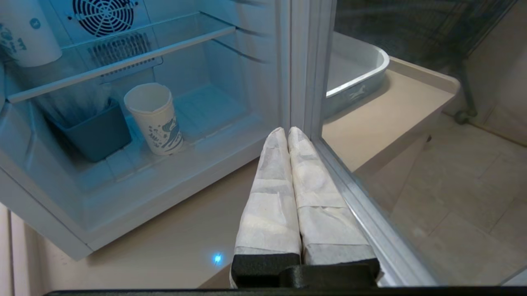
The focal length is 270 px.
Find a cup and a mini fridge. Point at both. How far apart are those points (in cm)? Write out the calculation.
Cup: pixel (154, 119), depth ≈ 37.9 cm
Mini fridge: pixel (123, 205), depth ≈ 38.0 cm
Gap across the image ≈ 13.1 cm
Depth gap = 38.0 - 37.9 = 0.1 cm
Total distance = √(gap across the image² + depth gap²) = √(13.1² + 0.1²) = 13.1 cm
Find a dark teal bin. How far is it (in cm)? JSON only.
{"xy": [97, 133], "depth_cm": 42.0}
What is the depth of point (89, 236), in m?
0.351
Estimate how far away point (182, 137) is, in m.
0.467
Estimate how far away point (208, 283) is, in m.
0.355
